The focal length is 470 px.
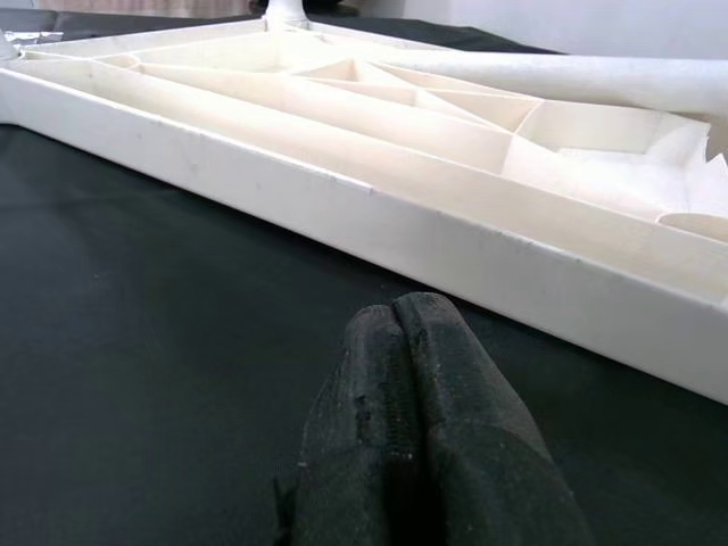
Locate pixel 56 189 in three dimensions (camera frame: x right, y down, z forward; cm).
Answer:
(-13.5, -3.8, 20.0)

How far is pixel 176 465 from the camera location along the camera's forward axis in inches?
4.51

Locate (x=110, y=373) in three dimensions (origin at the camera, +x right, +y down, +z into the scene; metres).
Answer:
(-0.076, 0.029, 0.136)

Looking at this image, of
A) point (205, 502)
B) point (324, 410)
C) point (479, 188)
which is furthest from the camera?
point (479, 188)

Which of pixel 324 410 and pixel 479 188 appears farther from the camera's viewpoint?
pixel 479 188

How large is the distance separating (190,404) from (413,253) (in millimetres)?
77

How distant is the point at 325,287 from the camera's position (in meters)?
0.171

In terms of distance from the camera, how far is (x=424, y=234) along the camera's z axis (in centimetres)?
13.5

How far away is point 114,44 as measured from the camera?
0.253m

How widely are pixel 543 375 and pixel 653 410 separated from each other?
0.095 feet

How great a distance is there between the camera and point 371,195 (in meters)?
0.138

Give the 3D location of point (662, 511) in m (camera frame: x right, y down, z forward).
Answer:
(0.065, 0.052, 0.102)

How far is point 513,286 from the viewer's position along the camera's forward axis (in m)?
0.129

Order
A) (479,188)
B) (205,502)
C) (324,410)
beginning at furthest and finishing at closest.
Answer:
(479,188)
(205,502)
(324,410)

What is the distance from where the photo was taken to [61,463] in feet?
0.368

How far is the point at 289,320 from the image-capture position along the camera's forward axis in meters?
0.164

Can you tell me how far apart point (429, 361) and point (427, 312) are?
0.040 ft

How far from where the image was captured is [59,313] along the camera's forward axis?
0.155m

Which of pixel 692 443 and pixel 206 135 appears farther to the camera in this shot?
pixel 206 135

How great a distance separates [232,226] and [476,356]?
117 millimetres

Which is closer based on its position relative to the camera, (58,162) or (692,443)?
(692,443)

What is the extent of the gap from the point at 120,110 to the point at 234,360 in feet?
0.367
